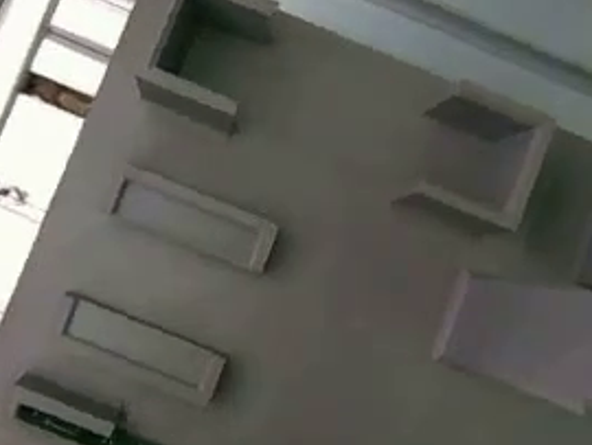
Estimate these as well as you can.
Looking at this photo, what's the depth of point (251, 51)? Answer: Somewhere near 0.302 metres.
Work out how far the grey tray at (367, 323) is from the camera's viewpoint. Answer: Depth: 0.303 metres.
Depth of point (183, 112) from the viewer? Answer: The camera is 0.293 metres from point (183, 112).
Estimate the real-world distance between point (251, 51) and the grey tray at (367, 323). Answer: Around 0.102 metres.
For this image, determine the depth of point (325, 191). Answer: Estimated at 0.302 metres.
If I drew a straight line from point (240, 110) to point (586, 167), how long would it be? Answer: I'd say 0.124 metres.
